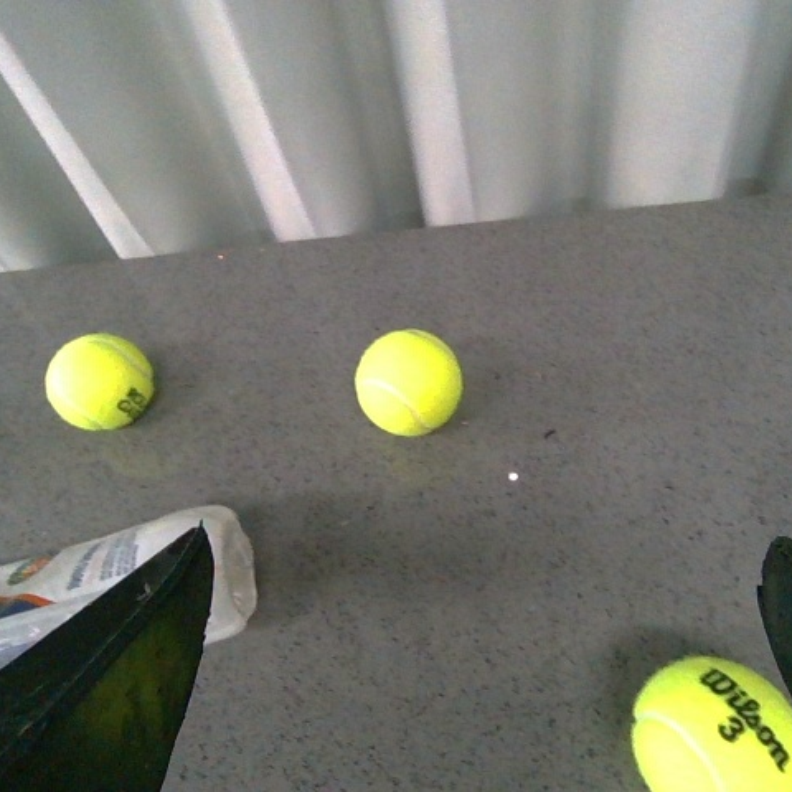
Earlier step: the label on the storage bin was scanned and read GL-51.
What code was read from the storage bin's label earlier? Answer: GL-51
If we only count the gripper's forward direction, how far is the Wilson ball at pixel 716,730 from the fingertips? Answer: 8.2 centimeters
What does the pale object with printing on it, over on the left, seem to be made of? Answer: It seems to be made of clear or whitish plastic.
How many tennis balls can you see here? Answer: There are three tennis balls in view.
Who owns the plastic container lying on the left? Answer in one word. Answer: Unknown
